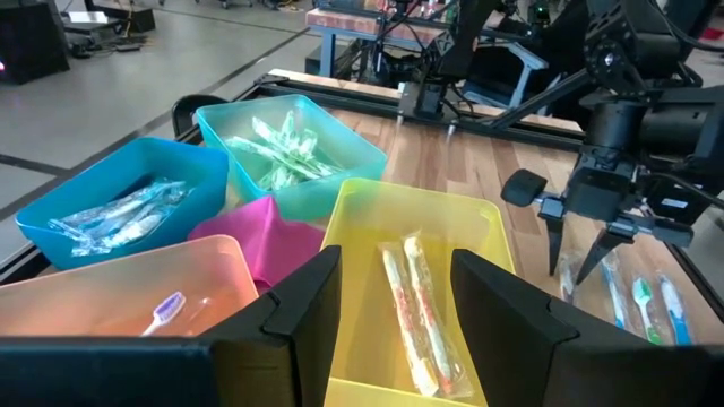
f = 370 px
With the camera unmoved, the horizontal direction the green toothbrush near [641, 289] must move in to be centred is left.
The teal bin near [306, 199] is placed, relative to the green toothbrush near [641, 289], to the left in this shot.
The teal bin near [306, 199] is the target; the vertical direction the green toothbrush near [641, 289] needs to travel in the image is up.
